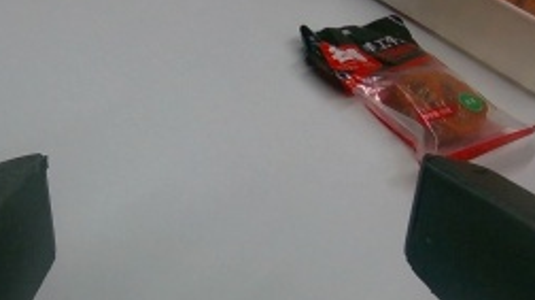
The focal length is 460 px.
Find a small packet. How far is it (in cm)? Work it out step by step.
Pixel: (368, 58)
Edges: (330, 27), (491, 150)
Apparent size = sqrt((491 - 330)^2 + (150 - 27)^2) = 203 px
Real size ≈ 14.5 cm
Depth = focal length * real size / apparent size = 460 * 14.5 / 203 = 32.9 cm
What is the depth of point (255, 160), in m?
0.270
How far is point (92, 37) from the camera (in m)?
0.320
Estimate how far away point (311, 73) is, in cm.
32.9
